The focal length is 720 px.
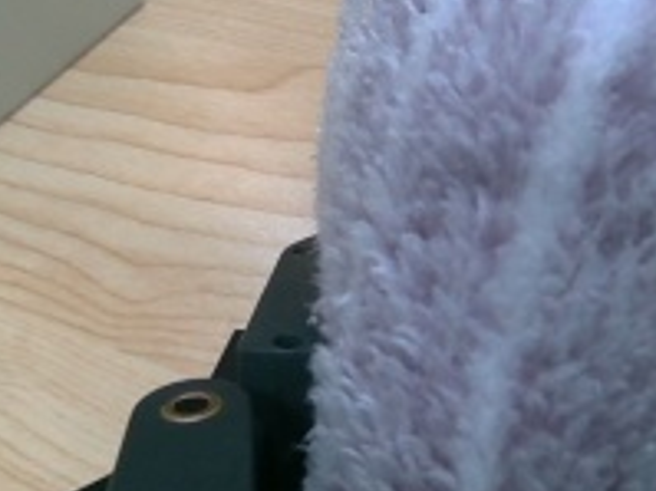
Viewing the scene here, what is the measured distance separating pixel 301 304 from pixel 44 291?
3.43 inches

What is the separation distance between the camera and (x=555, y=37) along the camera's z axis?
2.38 inches

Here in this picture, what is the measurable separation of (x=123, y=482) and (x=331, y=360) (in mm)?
22

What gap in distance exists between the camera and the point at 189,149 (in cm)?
17.2

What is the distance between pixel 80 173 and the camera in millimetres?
173

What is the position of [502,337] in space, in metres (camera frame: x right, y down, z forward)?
(0.016, 0.008, 0.062)

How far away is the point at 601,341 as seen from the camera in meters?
0.061

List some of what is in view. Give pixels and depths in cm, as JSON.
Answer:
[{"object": "cloth", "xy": [601, 84], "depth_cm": 5.9}]

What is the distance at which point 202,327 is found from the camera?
14.4cm

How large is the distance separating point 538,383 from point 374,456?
1.7 centimetres

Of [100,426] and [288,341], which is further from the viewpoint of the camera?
[100,426]

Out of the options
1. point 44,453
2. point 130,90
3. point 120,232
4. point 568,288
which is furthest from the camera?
point 130,90

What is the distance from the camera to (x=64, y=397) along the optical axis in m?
0.140

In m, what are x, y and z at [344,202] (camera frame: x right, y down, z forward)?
(0.002, -0.004, 0.071)

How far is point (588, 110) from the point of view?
0.196 feet

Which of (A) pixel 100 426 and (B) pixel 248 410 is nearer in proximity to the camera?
(B) pixel 248 410

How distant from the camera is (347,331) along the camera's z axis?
0.070 metres

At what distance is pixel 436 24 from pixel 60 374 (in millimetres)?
108
